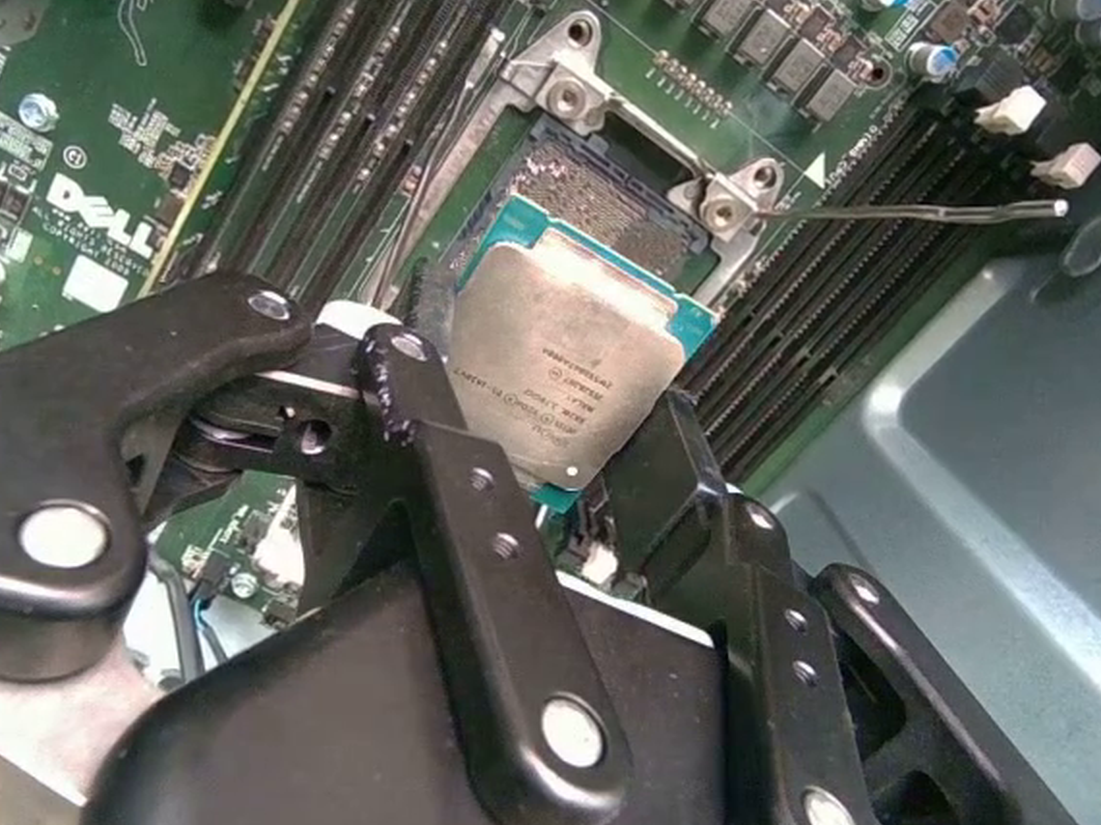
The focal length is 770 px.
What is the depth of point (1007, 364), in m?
0.185
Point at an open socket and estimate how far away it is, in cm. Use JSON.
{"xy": [622, 211], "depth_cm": 18.4}
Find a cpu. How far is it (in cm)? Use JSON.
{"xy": [572, 358], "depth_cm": 14.2}
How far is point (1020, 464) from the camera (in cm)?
16.8
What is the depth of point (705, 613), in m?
0.101
